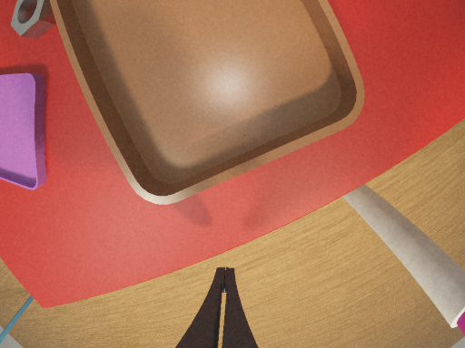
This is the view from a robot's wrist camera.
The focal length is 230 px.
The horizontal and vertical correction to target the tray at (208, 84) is 1.1 cm to the left and 11.4 cm up.
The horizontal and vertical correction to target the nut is 13.3 cm to the left and 17.7 cm up.
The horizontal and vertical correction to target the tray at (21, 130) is 17.8 cm to the left and 9.7 cm up.
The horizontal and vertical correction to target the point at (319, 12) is 5.2 cm to the right and 15.9 cm up.
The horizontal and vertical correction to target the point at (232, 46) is 0.3 cm to the right and 13.7 cm up.
